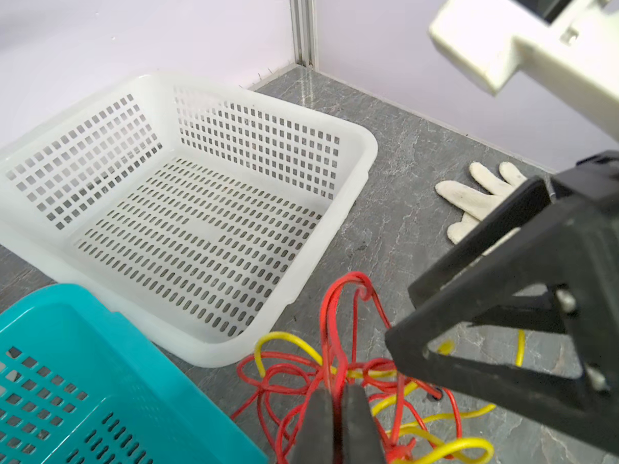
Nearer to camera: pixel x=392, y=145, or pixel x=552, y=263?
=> Depth-wise, of pixel x=392, y=145 and pixel x=552, y=263, the nearer is pixel x=552, y=263.
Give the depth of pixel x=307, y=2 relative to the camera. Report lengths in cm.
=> The camera is separated from pixel x=307, y=2 by 62.7 cm.
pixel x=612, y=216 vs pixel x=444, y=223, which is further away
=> Of pixel x=612, y=216 and pixel x=444, y=223, the more distant from the viewpoint is pixel x=444, y=223.
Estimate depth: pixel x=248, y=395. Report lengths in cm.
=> The depth at pixel x=248, y=395 is 31.2 cm.
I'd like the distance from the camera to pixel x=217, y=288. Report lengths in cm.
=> The depth at pixel x=217, y=288 is 36.9 cm.
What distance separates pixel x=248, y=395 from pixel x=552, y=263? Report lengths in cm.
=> From pixel x=248, y=395 to pixel x=552, y=263 it is 28.2 cm.
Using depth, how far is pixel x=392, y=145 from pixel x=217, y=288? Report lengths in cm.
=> The actual distance between pixel x=392, y=145 and pixel x=217, y=288 is close to 31.4 cm.
